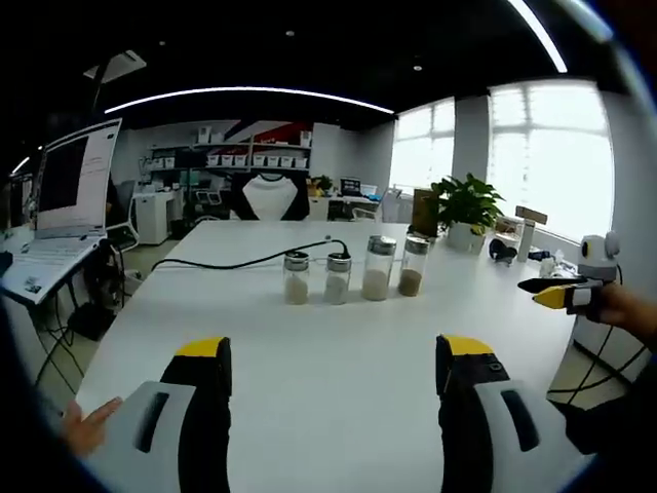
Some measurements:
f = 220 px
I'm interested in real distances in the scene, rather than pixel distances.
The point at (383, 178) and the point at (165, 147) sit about 5.347 m from each other.
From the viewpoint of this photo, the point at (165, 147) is 3.658 m away.
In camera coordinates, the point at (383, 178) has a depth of 4.471 m.
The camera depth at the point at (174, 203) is 2.912 m.
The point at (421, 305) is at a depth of 0.412 m.
